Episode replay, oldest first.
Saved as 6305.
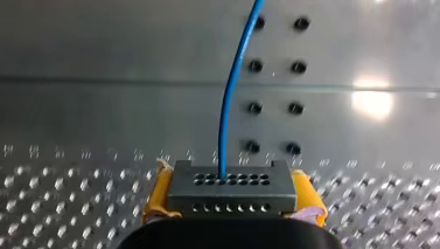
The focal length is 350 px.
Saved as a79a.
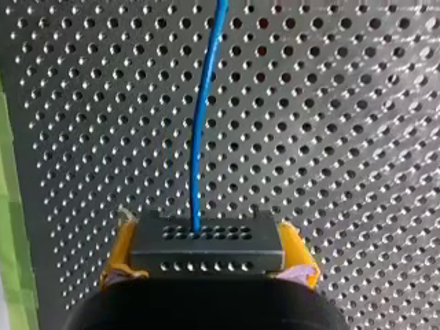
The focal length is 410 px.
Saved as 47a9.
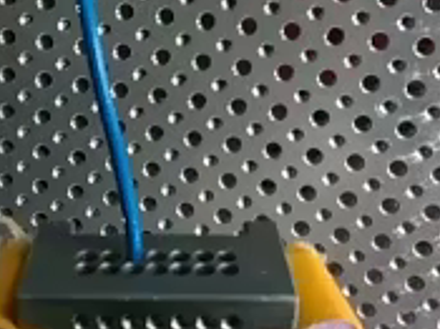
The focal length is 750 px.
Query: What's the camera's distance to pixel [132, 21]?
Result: 36.6 cm
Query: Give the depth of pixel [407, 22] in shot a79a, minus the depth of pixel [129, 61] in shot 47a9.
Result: -6.5 cm
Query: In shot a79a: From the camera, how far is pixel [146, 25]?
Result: 33.3 cm
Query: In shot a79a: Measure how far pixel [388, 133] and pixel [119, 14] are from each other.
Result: 23.7 cm
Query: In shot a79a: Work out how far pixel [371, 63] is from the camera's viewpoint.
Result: 32.3 cm
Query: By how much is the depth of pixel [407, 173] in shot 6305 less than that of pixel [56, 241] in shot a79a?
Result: 18.0 cm
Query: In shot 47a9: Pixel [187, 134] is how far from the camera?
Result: 38.4 cm
